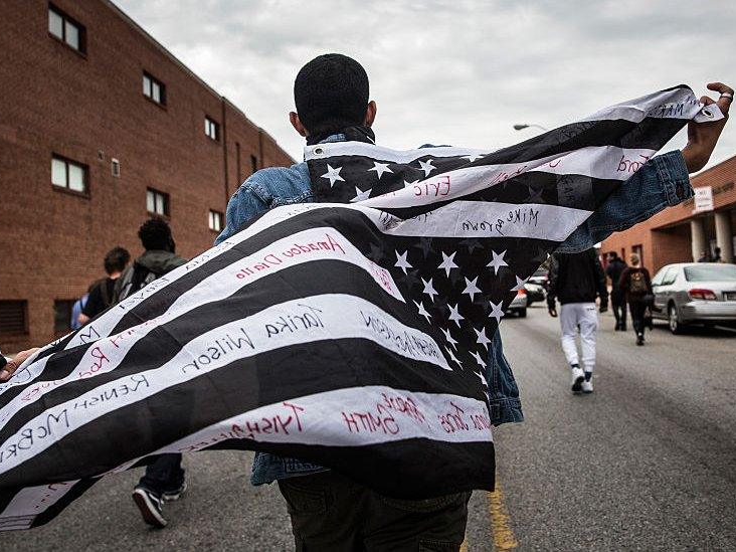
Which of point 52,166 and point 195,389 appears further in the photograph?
point 52,166

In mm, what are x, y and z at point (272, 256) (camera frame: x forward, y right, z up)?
(1440, -244, 49)

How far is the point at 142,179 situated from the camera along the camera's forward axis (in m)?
19.7

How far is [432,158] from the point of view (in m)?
1.85

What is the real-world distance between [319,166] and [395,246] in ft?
1.14

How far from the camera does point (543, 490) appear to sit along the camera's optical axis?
381cm

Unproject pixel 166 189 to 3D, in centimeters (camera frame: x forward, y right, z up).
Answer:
(2170, -782, 335)

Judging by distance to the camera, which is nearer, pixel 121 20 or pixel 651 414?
pixel 651 414

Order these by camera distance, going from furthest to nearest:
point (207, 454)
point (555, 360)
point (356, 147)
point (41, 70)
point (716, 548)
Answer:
point (41, 70) → point (555, 360) → point (207, 454) → point (716, 548) → point (356, 147)

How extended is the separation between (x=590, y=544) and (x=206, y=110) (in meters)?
25.9

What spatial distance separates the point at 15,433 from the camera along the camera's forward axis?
47.8 inches

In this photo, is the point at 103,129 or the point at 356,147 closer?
the point at 356,147

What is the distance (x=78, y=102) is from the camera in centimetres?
1641

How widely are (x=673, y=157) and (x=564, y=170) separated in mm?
370

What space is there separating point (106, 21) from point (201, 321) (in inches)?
802

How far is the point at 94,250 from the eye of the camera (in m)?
16.6

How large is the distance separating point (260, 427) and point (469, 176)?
3.27ft

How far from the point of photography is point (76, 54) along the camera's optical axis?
16.3 metres

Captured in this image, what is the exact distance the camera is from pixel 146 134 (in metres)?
20.2

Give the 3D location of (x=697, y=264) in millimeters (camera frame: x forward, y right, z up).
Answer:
(13124, 7658, 257)

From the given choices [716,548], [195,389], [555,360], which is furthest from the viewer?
[555,360]

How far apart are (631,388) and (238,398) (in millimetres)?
6876

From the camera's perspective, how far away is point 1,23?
13.5 m
